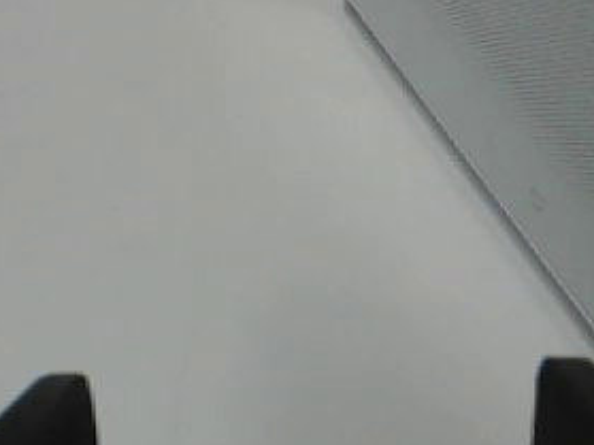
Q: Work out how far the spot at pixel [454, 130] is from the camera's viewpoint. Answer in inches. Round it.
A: 19 inches
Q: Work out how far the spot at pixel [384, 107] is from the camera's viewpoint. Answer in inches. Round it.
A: 20 inches
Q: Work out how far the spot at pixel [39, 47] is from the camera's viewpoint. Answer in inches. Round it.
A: 21 inches
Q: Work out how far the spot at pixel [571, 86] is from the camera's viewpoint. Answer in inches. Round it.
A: 15 inches
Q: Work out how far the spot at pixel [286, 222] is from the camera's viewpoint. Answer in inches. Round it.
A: 18 inches
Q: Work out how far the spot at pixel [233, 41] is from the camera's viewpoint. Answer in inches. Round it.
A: 21 inches
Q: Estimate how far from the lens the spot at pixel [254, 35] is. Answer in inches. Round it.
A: 21 inches
